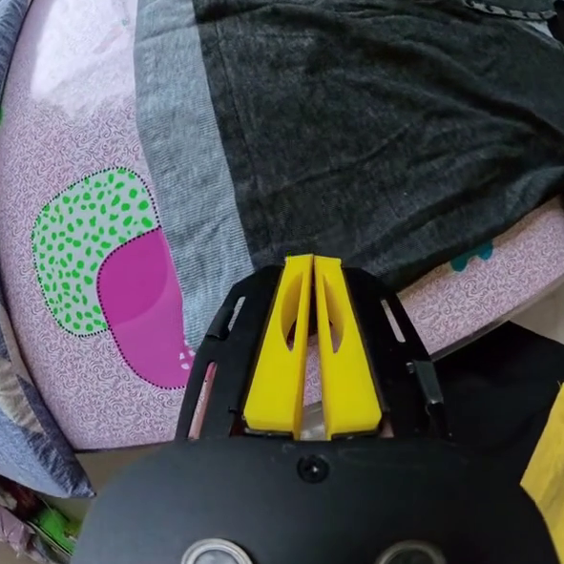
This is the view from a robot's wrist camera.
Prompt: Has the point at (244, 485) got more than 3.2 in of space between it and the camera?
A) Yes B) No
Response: B)

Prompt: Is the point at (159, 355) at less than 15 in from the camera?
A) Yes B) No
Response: A)

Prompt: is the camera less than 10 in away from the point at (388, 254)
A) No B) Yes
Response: B)

